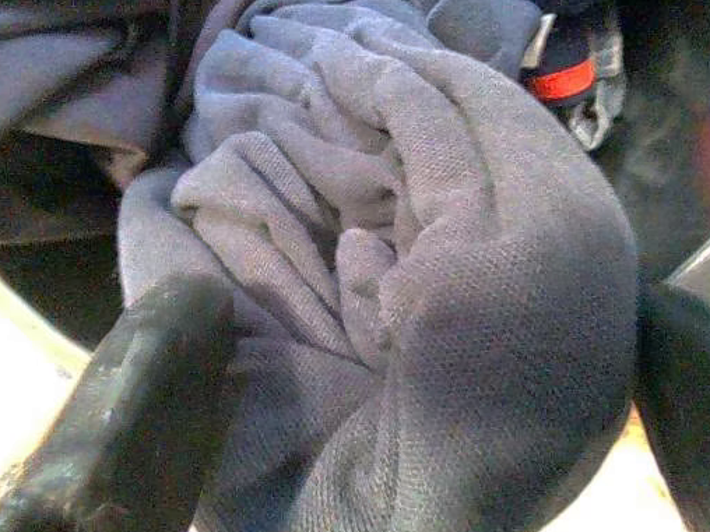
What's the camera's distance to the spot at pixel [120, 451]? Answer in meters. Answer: 0.062 meters.
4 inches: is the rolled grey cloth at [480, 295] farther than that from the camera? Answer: No.
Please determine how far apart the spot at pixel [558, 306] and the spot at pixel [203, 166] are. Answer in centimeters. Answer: 8.6 centimeters.
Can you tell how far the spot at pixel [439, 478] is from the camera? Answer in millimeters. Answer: 74 millimeters.
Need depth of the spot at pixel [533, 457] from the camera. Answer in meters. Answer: 0.074 meters.
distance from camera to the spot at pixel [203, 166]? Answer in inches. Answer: 5.1 inches.
